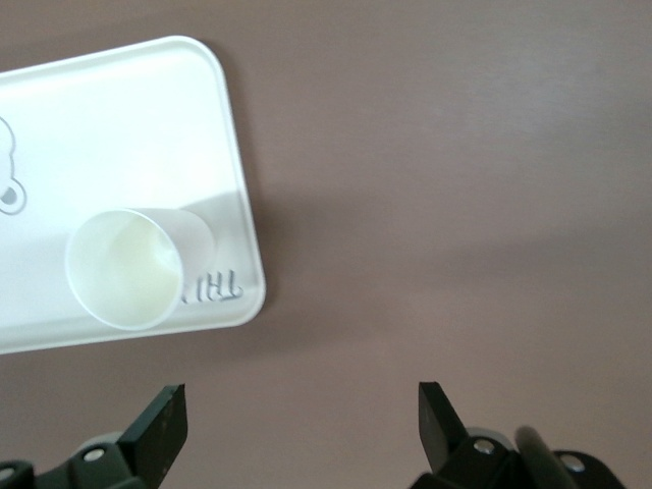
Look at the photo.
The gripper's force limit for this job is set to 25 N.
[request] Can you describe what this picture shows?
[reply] A white cup sits on a white tray with rounded corners on a brownish surface, with two black gripper fingers at the bottom edge.
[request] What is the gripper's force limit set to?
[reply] 25 N
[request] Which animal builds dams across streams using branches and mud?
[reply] The beaver builds dams from branches and mud.
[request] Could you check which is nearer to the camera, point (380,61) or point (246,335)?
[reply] Point (380,61)
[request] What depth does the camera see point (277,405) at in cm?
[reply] 34.6 cm
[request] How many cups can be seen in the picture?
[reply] There is one cup.
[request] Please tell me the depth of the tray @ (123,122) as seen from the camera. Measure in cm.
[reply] 30.4 cm
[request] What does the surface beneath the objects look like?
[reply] It is a plain, smooth, brownish surface with soft shadows.
